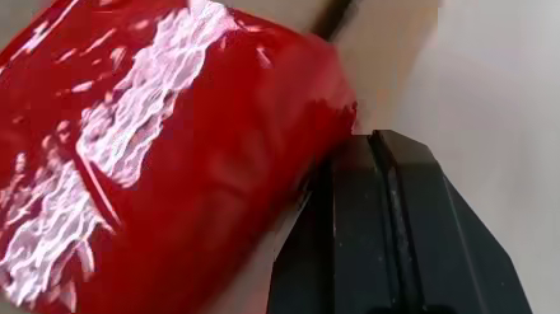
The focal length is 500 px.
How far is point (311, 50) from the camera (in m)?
0.069
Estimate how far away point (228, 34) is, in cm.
6.8
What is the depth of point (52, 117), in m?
0.065
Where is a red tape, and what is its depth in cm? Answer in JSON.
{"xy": [140, 186], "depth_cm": 6.2}
